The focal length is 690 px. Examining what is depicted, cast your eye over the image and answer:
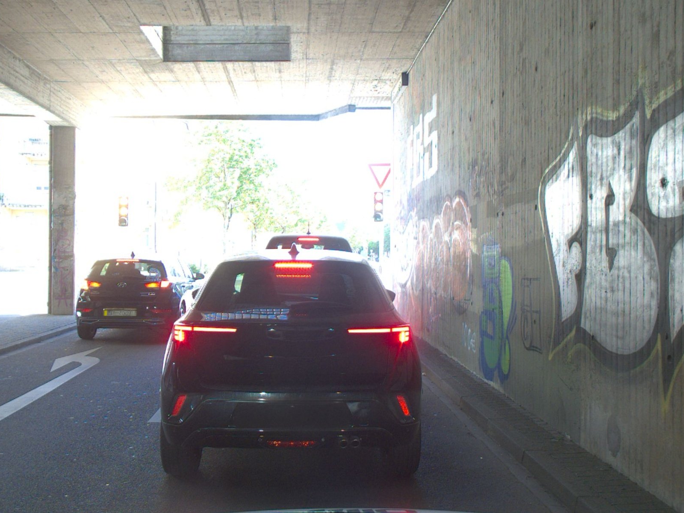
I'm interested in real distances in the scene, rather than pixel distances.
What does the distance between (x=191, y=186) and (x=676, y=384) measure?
5372 centimetres

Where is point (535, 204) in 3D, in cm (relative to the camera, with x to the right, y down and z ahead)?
(181, -46, 650)

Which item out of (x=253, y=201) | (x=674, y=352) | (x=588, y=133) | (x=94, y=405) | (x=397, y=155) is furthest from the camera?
(x=253, y=201)

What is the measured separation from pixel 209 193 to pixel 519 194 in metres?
48.3

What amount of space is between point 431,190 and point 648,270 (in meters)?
7.14

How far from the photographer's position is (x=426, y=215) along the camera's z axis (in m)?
11.7

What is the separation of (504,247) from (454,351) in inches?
107

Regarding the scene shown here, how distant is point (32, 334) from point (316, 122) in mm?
8819

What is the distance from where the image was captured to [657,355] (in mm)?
4301

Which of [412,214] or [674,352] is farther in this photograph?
[412,214]

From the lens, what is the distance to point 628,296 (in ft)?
15.5

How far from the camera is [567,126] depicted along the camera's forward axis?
5720mm

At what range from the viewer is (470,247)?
8.92m

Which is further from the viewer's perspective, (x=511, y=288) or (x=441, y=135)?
(x=441, y=135)

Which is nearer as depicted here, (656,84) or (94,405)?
(656,84)

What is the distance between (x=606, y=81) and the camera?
4976mm

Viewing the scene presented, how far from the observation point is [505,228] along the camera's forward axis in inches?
288

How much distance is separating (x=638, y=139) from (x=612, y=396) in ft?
5.61

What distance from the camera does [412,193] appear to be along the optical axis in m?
13.3

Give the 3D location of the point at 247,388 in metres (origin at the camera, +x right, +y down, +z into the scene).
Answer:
(-0.58, 0.77, 4.22)

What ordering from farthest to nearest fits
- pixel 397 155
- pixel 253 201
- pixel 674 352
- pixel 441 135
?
pixel 253 201 > pixel 397 155 > pixel 441 135 > pixel 674 352

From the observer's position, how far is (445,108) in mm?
10346

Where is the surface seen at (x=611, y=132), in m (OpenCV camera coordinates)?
(1.92, -0.84, 4.97)
